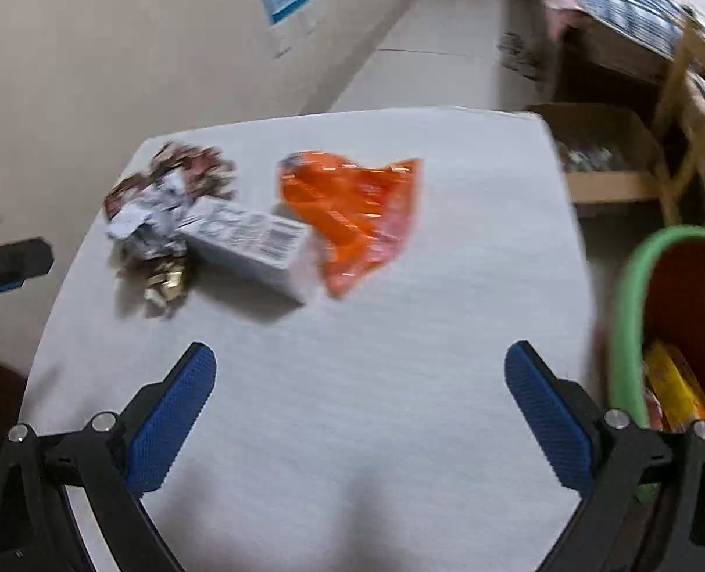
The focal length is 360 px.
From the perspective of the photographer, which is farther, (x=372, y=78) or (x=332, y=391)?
(x=372, y=78)

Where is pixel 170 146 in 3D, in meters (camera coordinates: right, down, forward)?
(-0.184, -0.135, 0.305)

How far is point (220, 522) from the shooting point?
0.20 metres

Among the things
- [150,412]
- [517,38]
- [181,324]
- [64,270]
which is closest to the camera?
[150,412]

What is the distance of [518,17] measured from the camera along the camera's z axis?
4.426 feet

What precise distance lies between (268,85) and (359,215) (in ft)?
2.56

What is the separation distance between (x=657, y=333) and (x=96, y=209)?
2.784 ft

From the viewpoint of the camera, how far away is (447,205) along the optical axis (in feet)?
0.94

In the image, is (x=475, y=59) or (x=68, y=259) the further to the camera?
(x=475, y=59)

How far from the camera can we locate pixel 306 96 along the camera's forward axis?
1009mm

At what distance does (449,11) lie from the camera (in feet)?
4.80

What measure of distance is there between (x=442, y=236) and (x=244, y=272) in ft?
0.51

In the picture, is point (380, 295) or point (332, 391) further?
point (380, 295)

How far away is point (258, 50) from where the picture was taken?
2.453 feet

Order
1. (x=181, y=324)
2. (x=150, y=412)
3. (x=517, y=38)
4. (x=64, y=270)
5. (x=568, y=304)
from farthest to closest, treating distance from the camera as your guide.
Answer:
(x=517, y=38)
(x=64, y=270)
(x=181, y=324)
(x=568, y=304)
(x=150, y=412)

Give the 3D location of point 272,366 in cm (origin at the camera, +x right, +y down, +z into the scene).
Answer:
(-5.7, 5.8, 24.7)

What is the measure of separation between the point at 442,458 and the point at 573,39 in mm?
814

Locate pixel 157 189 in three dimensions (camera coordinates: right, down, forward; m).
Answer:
(-0.170, -0.079, 0.268)

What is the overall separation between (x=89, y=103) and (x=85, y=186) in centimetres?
14.3

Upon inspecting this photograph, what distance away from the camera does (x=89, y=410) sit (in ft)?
0.82

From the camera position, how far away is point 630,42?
433 millimetres

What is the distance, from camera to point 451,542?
170mm

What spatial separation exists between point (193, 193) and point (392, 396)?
25.3cm
